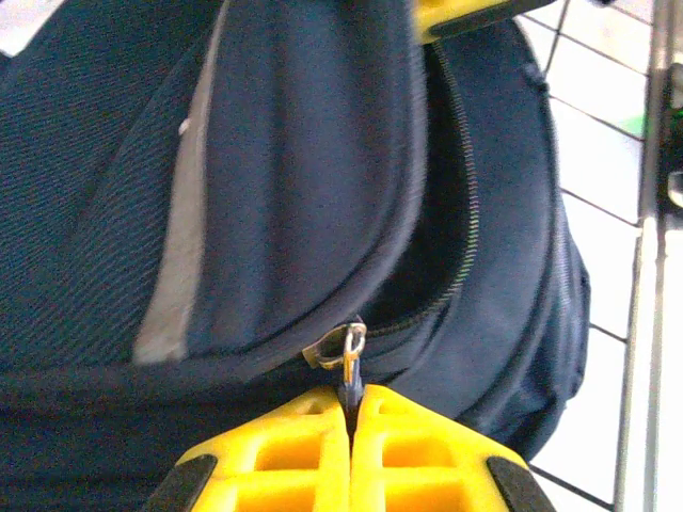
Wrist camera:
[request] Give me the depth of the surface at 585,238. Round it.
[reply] 30 cm
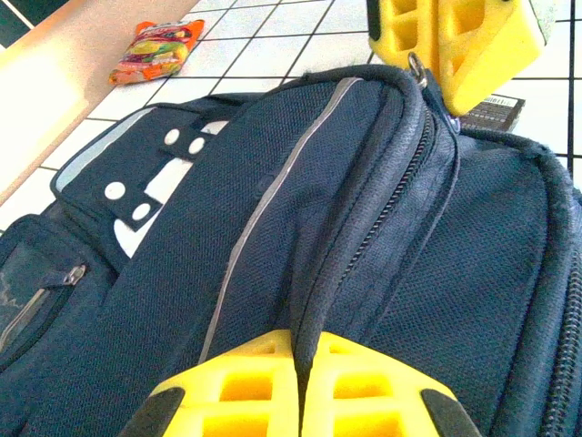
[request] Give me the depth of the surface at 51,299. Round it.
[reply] 23 cm
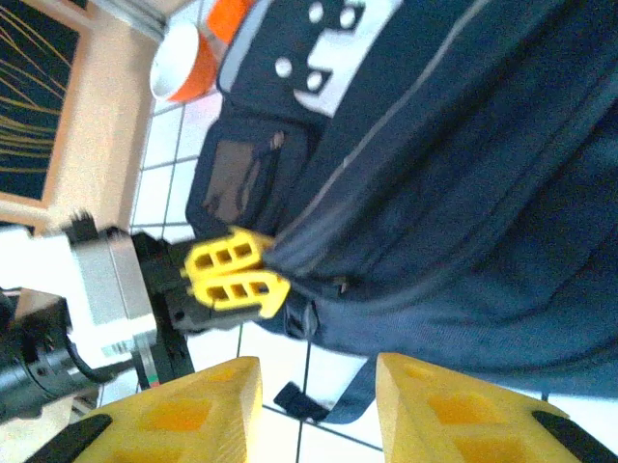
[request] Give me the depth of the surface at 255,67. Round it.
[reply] 37 cm
